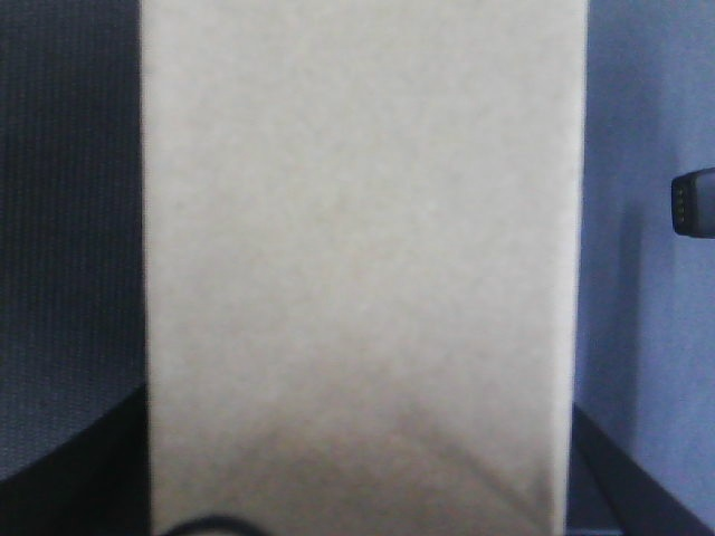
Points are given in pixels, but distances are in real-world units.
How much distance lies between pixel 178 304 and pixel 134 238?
9.9cm

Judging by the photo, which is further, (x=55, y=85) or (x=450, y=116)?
(x=55, y=85)

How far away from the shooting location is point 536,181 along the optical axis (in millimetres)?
72

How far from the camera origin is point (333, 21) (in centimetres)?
7.1

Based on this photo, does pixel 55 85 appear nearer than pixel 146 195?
No

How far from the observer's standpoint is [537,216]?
0.072 metres

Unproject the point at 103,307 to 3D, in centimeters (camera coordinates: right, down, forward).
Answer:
(-6.5, 1.7, 14.7)

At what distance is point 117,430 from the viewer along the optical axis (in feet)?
0.268

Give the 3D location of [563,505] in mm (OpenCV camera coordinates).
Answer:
(28, 34, 72)

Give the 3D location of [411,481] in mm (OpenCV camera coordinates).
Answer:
(8, 30, 71)

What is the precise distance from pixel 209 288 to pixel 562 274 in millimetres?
46

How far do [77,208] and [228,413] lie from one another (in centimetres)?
11.4

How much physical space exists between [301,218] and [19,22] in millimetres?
157

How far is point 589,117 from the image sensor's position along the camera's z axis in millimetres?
285

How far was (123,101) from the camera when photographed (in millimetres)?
166

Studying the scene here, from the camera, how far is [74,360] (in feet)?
0.472

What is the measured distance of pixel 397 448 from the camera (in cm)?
7.1

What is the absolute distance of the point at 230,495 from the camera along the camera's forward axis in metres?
0.070

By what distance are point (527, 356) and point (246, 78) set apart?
0.051 metres
